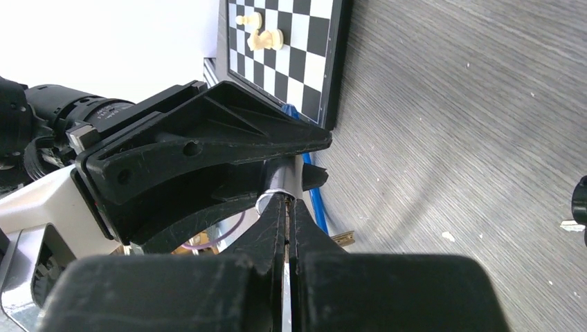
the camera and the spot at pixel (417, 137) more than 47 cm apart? no
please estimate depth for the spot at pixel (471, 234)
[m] About 0.22 m.
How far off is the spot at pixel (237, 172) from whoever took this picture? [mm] Maybe 197 mm.
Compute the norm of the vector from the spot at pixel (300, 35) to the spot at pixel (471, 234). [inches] Roughly 10 in.
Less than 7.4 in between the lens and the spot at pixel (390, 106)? no
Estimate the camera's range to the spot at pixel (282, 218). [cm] The depth is 11 cm.
